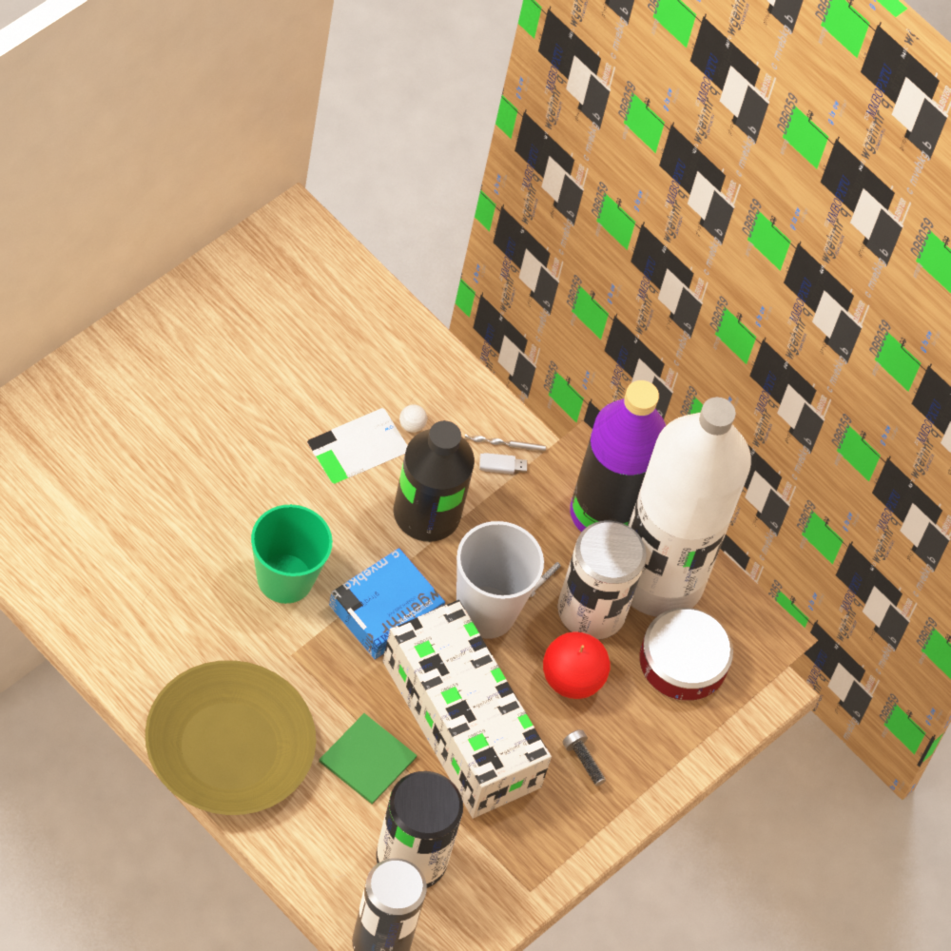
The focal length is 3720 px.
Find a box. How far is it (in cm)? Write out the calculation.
Position in the image: (466, 708)
Opposite edges: (414, 618), (517, 797)
Size in the image = sqrt((517 - 414)^2 + (797 - 618)^2) = 207 px
Real size ≈ 19.0 cm
Depth = focal length * real size / size in the image = 3720 * 19.0 / 207 = 341.4 cm
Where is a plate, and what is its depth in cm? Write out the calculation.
Position in the image: (230, 737)
Opposite edges: (155, 700), (305, 774)
Size in the image = sqrt((305 - 155)^2 + (774 - 700)^2) = 167 px
Real size ≈ 15.4 cm
Depth = focal length * real size / size in the image = 3720 * 15.4 / 167 = 343.0 cm
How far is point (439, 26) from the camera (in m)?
4.71
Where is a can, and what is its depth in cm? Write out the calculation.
Position in the image: (601, 579)
Opposite edges: (568, 568), (634, 590)
Size in the image = sqrt((634 - 568)^2 + (590 - 568)^2) = 70 px
Real size ≈ 6.4 cm
Depth = focal length * real size / size in the image = 3720 * 6.4 / 70 = 340.1 cm
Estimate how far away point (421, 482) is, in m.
3.47
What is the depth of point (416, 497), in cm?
349.1
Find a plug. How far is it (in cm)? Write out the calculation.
Position in the image: (501, 463)
Opposite edges: (479, 461), (526, 466)
Size in the image = sqrt((526 - 479)^2 + (466 - 461)^2) = 47 px
Real size ≈ 4.6 cm
Depth = focal length * real size / size in the image = 3720 * 4.6 / 47 = 364.1 cm
